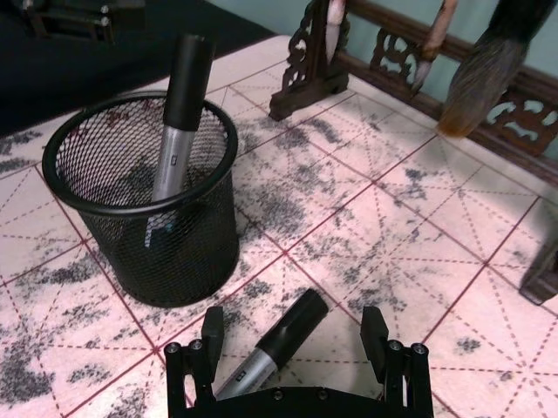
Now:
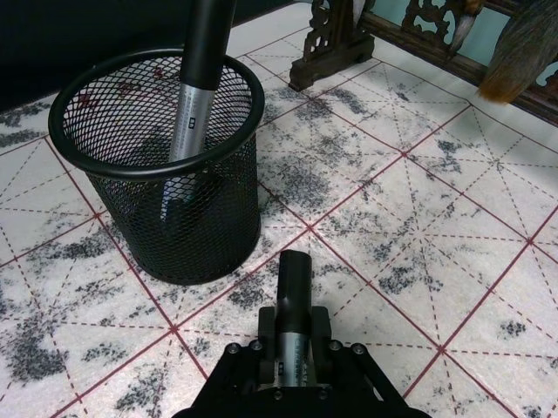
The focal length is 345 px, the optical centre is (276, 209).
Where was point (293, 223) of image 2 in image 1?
[269, 248]
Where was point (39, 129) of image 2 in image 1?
[30, 157]
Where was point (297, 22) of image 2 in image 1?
[278, 54]
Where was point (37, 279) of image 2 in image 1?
[26, 303]
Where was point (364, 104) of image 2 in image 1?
[338, 133]
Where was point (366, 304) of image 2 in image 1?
[336, 324]
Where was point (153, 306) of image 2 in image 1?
[136, 328]
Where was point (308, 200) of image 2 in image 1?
[284, 226]
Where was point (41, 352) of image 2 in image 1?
[28, 374]
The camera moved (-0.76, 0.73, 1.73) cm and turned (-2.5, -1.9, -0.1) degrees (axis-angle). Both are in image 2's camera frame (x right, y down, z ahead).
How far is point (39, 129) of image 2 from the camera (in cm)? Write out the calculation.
In image 1: (30, 157)
Lens distortion: small
Corrected for the turn = (30, 157) rotated by (2.5, 1.9, 0.1) degrees = (45, 142)
Disparity in y = 142 − 129 = 13 px
Pixels from centre = 142 − 209 = -67 px
Depth = (focal length × move down − pixels from centre × move ahead) ÷ disparity = (345 × 0.73 − (-67) × 1.73) ÷ 13 = (251.85 − (-115.91)) ÷ 13 = 367.76 ÷ 13 = 28.3 cm
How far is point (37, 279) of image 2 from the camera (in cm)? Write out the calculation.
In image 1: (26, 303)
Lens distortion: small
Corrected for the turn = (26, 303) rotated by (2.5, 1.9, 0.1) degrees = (45, 285)
Disparity in x = 45 − 37 = 8 px, too small to triangulate
Estimated depth ≈ 19.5 cm
